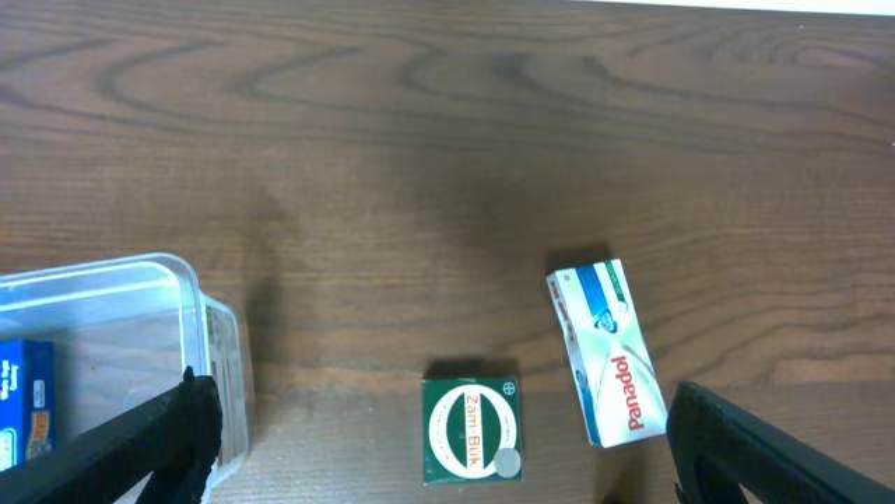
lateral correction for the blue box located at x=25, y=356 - Left: 253 mm.
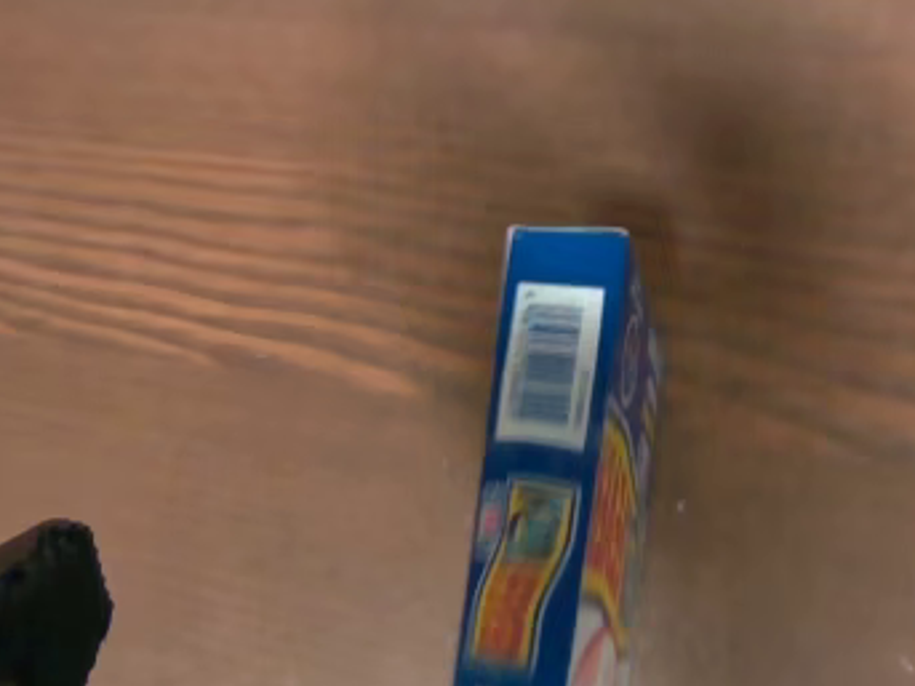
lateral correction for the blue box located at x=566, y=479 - Right: 16 mm.
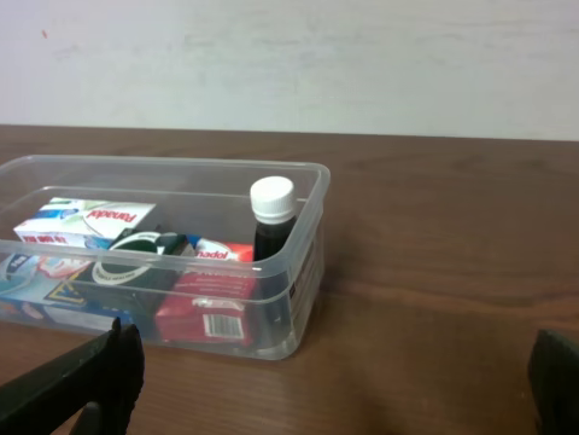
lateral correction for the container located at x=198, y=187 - Left: 125 mm.
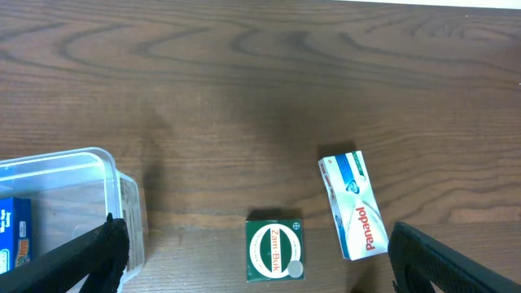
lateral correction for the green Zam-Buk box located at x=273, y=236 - Right: 16 mm.
